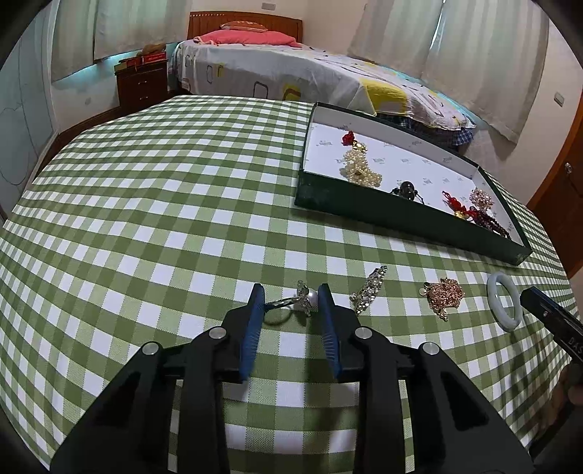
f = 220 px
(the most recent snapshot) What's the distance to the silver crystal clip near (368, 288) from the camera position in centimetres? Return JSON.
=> {"value_cm": 13.6}
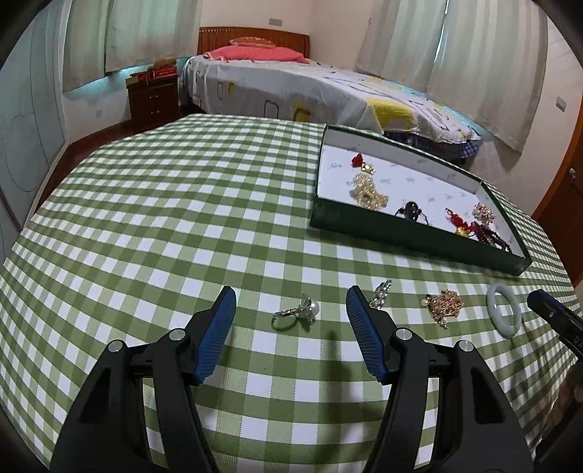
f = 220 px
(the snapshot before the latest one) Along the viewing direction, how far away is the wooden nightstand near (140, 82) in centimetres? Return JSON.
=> {"value_cm": 118.5}
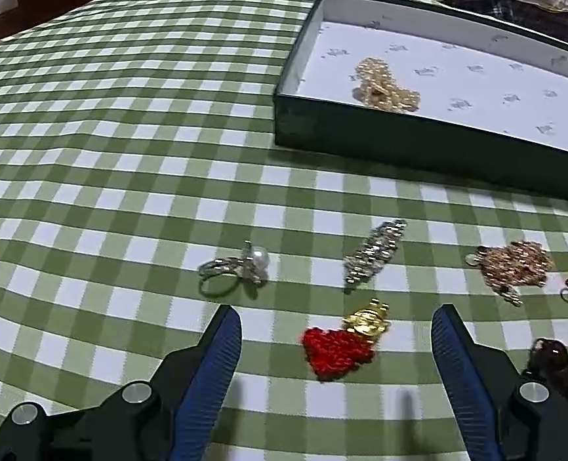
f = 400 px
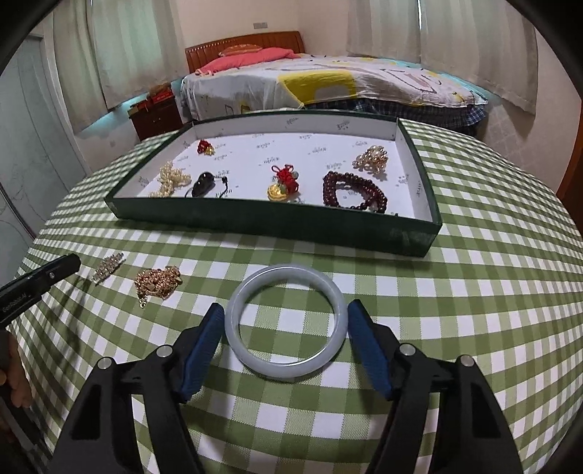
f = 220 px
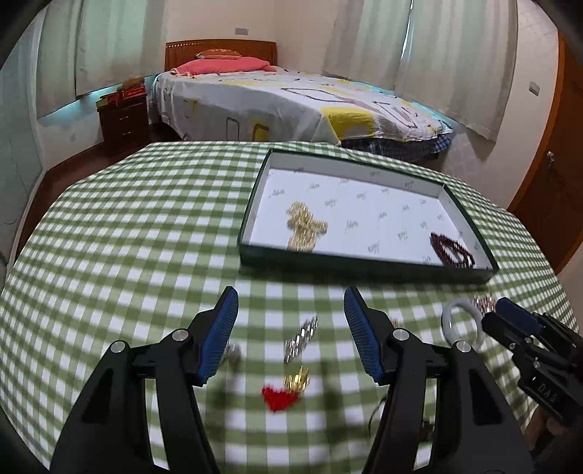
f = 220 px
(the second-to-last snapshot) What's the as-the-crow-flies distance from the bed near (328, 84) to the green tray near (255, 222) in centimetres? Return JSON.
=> {"value_cm": 49.4}
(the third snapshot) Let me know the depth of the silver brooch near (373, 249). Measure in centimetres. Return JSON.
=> {"value_cm": 18.1}
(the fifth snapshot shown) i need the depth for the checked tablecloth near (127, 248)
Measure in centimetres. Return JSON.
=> {"value_cm": 20.4}
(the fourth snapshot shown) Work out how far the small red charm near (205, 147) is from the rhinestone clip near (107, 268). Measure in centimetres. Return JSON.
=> {"value_cm": 21.5}
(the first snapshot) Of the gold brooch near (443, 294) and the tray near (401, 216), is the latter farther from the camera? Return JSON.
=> {"value": true}
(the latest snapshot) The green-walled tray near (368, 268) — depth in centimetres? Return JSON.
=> {"value_cm": 20.0}
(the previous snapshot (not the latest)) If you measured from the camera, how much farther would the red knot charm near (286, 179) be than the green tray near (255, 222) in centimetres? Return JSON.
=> {"value_cm": 3.4}
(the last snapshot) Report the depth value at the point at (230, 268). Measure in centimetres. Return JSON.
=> {"value_cm": 20.9}
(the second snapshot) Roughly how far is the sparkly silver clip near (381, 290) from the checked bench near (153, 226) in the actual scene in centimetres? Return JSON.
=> {"value_cm": 20.5}
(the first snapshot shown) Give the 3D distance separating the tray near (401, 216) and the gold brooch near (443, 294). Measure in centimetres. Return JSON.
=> {"value_cm": 7.4}
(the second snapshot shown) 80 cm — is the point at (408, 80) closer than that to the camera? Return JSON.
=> {"value": false}
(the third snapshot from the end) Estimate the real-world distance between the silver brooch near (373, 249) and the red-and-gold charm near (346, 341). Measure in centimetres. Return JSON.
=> {"value_cm": 5.1}
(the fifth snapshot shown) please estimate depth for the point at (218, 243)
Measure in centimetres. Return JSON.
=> {"value_cm": 23.0}
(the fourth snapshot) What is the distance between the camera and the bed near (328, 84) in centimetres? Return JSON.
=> {"value_cm": 43.3}
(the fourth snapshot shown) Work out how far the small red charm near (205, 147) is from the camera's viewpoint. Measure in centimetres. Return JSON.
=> {"value_cm": 28.7}
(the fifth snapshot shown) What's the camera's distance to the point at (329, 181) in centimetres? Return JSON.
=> {"value_cm": 34.5}
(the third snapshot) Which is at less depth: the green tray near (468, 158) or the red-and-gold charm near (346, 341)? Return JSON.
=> {"value": "red-and-gold charm"}
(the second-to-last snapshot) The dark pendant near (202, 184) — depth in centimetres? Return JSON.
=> {"value_cm": 21.2}
